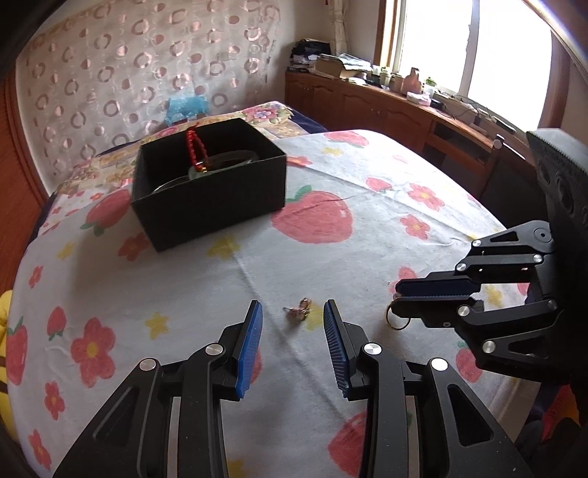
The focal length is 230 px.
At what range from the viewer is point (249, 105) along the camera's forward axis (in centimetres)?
177.4

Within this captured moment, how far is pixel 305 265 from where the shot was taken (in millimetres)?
173

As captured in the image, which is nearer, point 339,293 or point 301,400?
point 301,400

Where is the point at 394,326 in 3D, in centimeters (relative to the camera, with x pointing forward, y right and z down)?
(14.2, 7.1, 5.4)

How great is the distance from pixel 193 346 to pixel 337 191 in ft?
0.668

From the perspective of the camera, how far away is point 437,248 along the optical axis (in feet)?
0.636

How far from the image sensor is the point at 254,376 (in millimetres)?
118

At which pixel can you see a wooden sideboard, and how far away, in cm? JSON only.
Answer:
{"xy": [386, 107], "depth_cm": 112.8}

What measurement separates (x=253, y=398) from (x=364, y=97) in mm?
1653

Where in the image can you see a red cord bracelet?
(194, 147)

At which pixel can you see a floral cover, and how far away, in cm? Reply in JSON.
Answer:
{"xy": [257, 114], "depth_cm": 115.6}

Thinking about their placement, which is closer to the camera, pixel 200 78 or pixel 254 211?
pixel 254 211

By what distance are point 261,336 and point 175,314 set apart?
0.063 metres

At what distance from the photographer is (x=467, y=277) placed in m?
0.111

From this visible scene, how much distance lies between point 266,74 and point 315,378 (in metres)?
2.286

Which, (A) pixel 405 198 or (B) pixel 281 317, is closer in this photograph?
(B) pixel 281 317

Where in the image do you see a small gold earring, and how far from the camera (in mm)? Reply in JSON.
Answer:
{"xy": [300, 311], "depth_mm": 144}

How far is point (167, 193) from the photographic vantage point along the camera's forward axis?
13.9 cm

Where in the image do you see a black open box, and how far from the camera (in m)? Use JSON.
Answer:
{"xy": [210, 184], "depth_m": 0.154}

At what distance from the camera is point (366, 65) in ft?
4.110

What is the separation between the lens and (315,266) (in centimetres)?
17.3

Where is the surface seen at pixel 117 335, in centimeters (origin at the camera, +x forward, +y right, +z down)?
(12.0, -13.0, 6.3)
